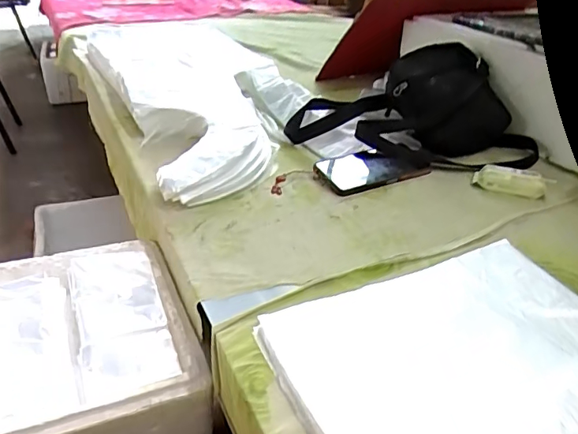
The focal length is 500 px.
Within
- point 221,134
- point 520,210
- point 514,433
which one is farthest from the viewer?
point 221,134

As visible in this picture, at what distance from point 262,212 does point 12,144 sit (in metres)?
2.061

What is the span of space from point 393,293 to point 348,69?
0.753 m

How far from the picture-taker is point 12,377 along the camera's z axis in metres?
0.468

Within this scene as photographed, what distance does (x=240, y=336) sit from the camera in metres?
0.459

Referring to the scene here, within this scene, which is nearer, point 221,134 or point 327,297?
point 327,297

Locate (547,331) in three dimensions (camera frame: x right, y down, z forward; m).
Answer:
(0.230, 0.102, 0.449)

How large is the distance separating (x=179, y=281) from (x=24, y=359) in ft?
0.539

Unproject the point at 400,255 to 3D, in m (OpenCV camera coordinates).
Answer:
(0.123, 0.042, 0.557)

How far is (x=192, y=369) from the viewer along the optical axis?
0.491 meters

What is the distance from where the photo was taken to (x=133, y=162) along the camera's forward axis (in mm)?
790

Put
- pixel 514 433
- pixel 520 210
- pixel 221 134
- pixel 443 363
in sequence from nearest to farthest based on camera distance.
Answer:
pixel 514 433 < pixel 443 363 < pixel 520 210 < pixel 221 134

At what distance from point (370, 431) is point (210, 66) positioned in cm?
97.1

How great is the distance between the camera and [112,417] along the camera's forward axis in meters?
0.447

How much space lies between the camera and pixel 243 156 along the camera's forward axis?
2.269ft

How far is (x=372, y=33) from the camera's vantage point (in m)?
0.992

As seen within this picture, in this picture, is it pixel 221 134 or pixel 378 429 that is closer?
pixel 378 429

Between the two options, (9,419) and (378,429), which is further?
(9,419)

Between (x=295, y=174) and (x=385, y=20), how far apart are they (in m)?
0.432

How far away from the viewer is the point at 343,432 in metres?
0.362

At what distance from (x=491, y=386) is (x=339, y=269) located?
18.5 cm

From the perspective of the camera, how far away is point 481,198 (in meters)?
0.664

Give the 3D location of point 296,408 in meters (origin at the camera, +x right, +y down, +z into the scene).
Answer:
(0.006, 0.147, 0.388)
